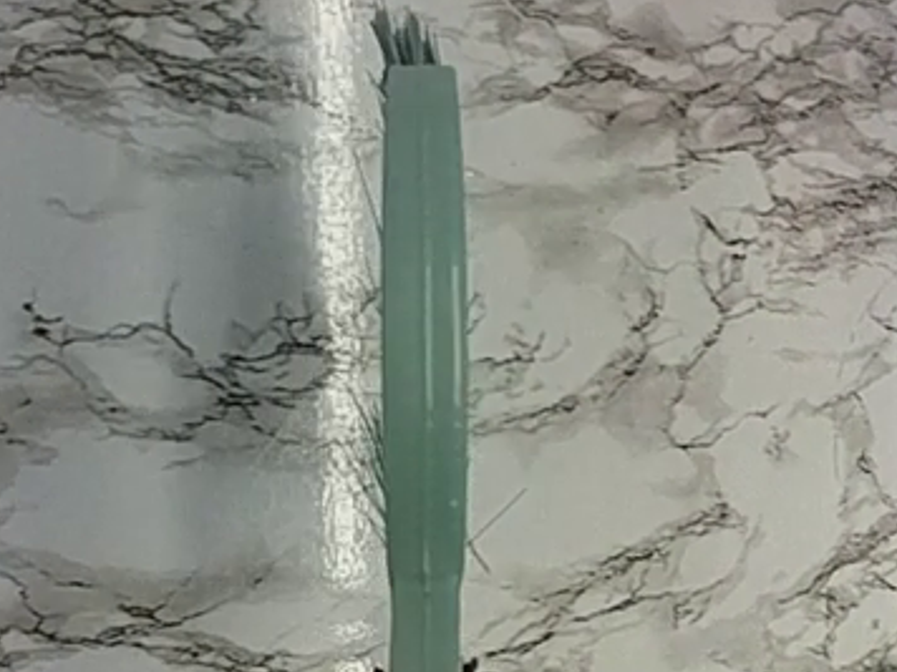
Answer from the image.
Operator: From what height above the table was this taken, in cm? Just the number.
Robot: 31.3
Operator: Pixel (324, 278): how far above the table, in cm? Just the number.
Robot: 0.0
